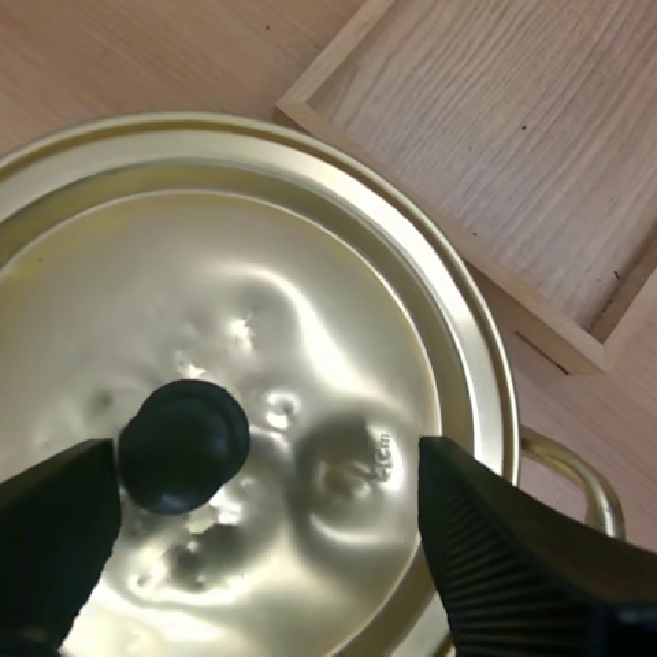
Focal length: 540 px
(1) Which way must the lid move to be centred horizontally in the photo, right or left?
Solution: right
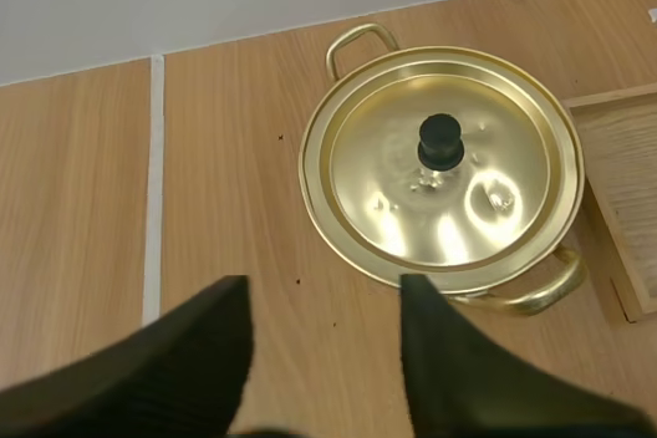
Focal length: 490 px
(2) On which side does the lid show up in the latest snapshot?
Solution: right
